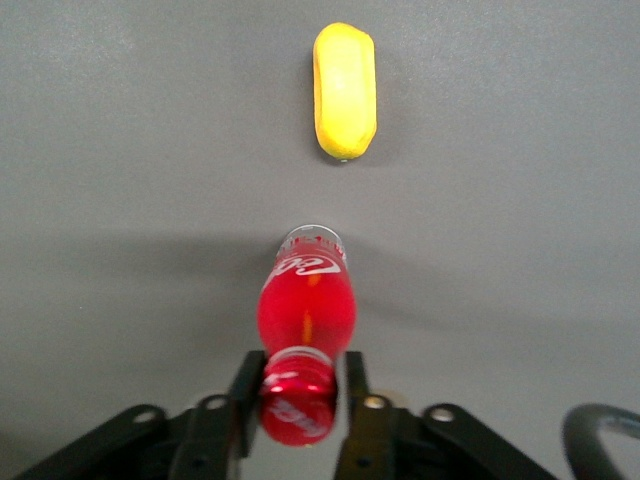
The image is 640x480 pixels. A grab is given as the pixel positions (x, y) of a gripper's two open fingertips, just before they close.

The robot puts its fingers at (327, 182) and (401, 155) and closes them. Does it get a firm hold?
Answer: No

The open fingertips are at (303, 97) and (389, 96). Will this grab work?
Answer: Yes

